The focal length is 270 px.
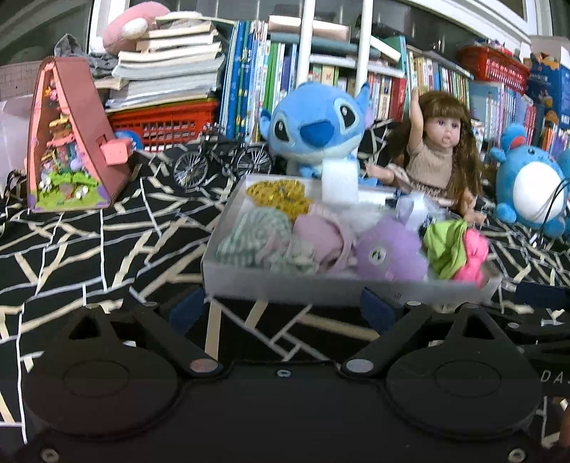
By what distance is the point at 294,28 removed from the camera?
397 millimetres

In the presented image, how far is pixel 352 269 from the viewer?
24.7cm

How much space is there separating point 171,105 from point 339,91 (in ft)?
0.892

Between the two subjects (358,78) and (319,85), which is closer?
(319,85)

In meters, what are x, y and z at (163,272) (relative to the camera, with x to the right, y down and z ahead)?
(-0.113, 0.045, 0.230)

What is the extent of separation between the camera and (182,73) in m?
0.366

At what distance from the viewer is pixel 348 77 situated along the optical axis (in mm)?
460

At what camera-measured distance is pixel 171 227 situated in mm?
301

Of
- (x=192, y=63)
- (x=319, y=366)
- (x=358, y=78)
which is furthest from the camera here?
(x=358, y=78)

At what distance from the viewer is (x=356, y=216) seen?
0.968ft

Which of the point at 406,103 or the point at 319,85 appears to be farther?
the point at 406,103

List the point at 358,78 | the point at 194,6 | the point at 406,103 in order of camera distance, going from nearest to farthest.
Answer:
the point at 358,78 → the point at 406,103 → the point at 194,6

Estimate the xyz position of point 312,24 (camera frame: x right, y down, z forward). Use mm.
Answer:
(52, -359, 376)

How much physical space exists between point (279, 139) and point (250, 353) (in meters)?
0.299

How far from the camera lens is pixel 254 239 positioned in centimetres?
21.9

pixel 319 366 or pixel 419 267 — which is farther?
pixel 419 267

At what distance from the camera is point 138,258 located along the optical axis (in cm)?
24.2

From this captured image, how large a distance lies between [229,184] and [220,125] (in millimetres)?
112

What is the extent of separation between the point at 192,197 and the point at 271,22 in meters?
0.356

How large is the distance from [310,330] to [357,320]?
0.042 m

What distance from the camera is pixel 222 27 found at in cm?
39.9

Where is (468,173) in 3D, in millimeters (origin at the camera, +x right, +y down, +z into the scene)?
(341, -93, 397)

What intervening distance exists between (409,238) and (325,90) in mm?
239
